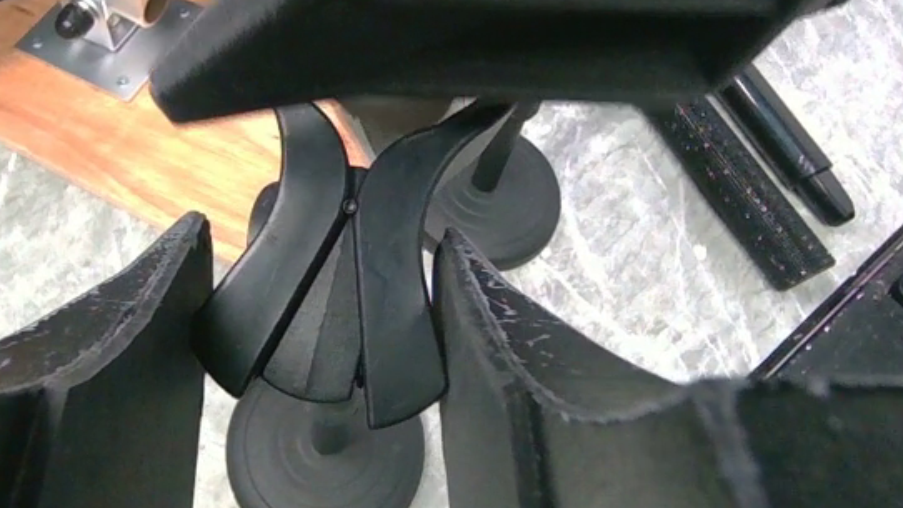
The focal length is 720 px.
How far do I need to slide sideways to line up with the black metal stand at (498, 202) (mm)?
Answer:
right by 94 millimeters
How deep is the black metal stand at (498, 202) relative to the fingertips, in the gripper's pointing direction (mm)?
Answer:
roughly 195 millimeters
